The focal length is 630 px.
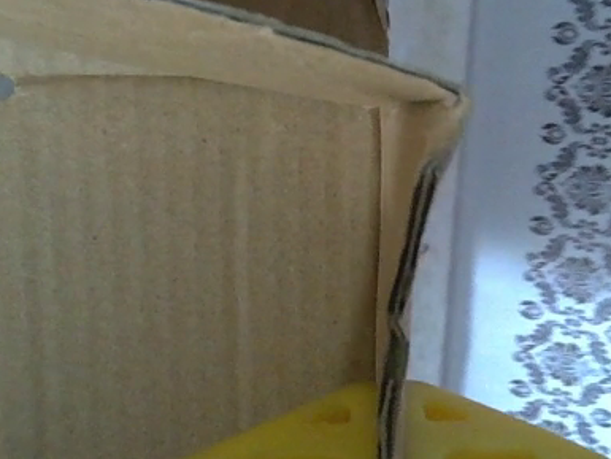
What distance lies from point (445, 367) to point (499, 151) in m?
0.165

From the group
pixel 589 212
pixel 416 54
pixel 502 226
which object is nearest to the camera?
pixel 416 54

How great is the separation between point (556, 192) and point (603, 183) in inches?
1.16

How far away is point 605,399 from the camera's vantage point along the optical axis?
38.8 cm

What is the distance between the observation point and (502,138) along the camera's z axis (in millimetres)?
382

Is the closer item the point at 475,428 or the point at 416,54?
the point at 475,428

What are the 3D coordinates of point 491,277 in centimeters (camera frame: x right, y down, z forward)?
(12.5, 3.2, 41.4)

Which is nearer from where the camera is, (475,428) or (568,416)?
(475,428)

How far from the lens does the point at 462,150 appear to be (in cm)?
39.8

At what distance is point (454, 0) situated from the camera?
314mm

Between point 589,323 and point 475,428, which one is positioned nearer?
point 475,428

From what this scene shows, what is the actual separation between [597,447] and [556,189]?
0.173m

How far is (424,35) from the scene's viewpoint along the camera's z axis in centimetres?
30.0

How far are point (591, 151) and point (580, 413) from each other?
0.574 ft

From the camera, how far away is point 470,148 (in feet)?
1.299

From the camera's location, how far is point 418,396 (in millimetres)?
84

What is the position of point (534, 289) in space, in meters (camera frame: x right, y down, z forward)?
(0.149, 0.040, 0.398)

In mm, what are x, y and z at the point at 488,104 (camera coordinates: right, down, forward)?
(115, -79, 381)

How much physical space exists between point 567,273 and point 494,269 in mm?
49

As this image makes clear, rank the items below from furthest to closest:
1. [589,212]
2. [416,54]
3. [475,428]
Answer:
1. [589,212]
2. [416,54]
3. [475,428]

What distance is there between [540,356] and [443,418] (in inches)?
14.25

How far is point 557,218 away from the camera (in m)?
0.374

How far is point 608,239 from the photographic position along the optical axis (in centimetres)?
35.9
